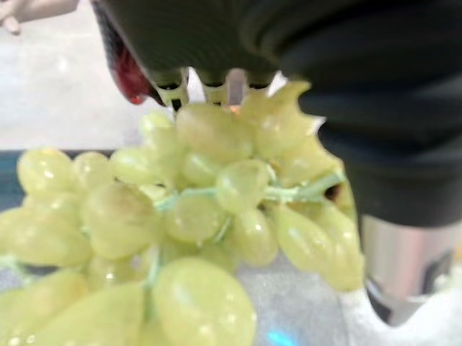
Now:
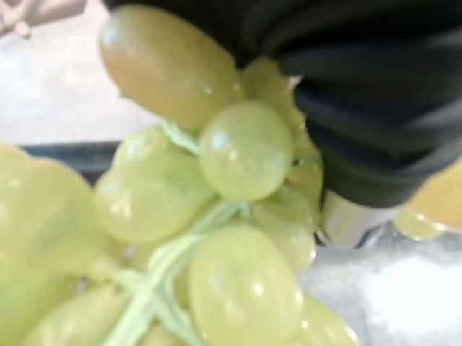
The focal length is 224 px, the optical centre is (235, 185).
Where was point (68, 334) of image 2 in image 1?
out of view
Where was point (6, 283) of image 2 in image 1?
out of view
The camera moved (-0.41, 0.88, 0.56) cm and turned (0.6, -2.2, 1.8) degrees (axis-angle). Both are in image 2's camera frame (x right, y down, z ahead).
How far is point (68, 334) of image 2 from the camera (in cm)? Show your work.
Same point in image 1: out of view, so can't triangulate
Depth ≈ 6.0 cm
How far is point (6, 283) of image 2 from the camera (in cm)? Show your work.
Same point in image 1: out of view, so can't triangulate
Depth ≈ 5.7 cm
